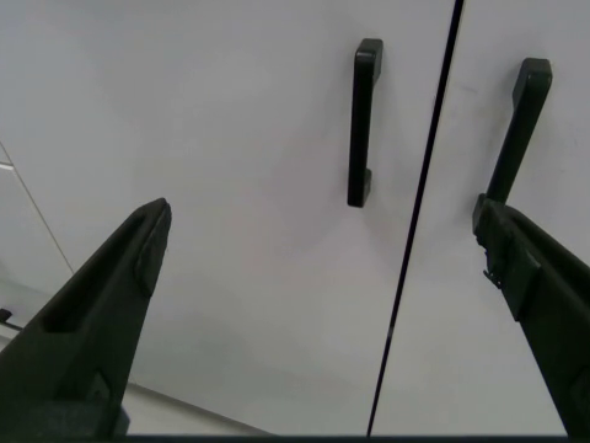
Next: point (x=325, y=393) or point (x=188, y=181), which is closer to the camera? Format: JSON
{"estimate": "point (x=188, y=181)"}
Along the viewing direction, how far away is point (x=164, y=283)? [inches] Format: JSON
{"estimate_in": 17.1}
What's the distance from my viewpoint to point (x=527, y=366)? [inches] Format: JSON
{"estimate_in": 12.9}
